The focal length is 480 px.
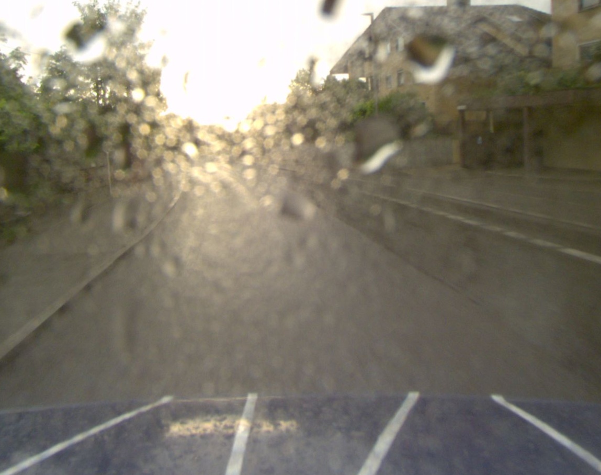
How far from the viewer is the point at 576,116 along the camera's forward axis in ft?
62.2

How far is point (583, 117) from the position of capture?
18.7m

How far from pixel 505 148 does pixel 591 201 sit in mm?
9631

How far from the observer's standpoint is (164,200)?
51.5 ft

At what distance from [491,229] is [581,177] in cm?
977

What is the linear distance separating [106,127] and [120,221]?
17192 millimetres

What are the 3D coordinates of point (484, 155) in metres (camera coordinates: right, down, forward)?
(7.56, -3.55, 20.54)

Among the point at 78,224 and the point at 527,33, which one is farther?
the point at 527,33

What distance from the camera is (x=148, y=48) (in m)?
29.3

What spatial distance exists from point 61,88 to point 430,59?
23828 millimetres

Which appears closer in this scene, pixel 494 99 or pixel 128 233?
pixel 128 233

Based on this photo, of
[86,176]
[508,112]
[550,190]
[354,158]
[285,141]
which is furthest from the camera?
[285,141]

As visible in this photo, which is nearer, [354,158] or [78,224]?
[78,224]

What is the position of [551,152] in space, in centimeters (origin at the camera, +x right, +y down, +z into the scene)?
(1030, -366, 2068)

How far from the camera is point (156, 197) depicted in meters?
16.8

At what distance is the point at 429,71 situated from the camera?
32546mm

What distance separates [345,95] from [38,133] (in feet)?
68.2

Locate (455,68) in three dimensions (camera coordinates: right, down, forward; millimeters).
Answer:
(10376, -11513, 31989)

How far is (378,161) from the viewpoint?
24.9 metres

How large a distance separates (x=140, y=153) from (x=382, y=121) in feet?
51.2

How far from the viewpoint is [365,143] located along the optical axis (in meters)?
25.8

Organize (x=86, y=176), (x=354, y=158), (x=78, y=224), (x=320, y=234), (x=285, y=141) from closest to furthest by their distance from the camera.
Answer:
(x=320, y=234), (x=78, y=224), (x=86, y=176), (x=354, y=158), (x=285, y=141)

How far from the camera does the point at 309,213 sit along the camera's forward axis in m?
12.1
